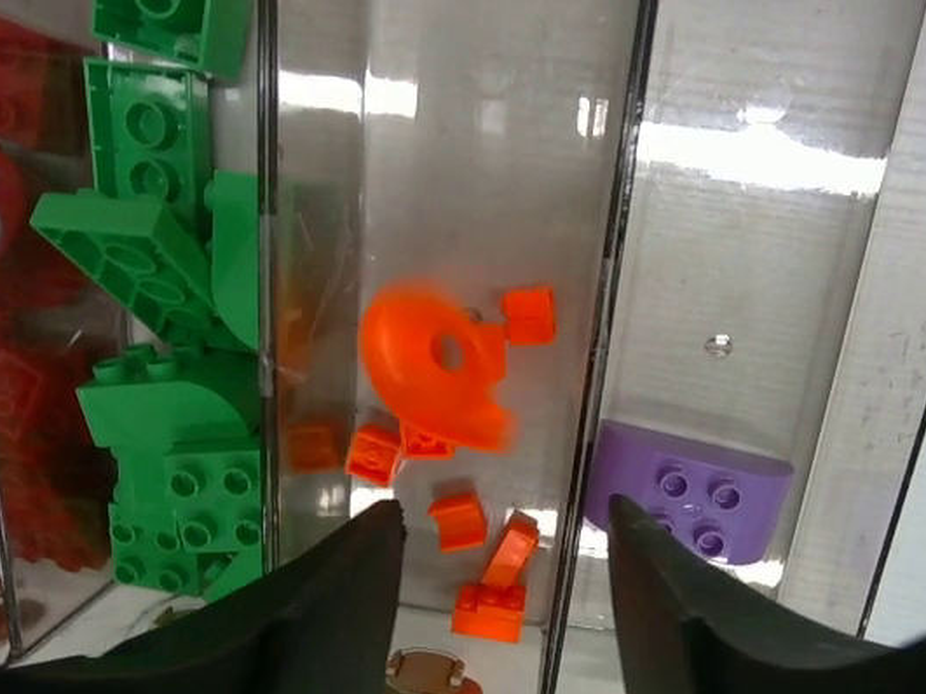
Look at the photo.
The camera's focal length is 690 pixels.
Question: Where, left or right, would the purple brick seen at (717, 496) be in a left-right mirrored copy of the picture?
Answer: left

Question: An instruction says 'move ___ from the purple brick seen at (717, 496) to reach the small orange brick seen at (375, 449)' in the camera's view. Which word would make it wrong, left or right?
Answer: right

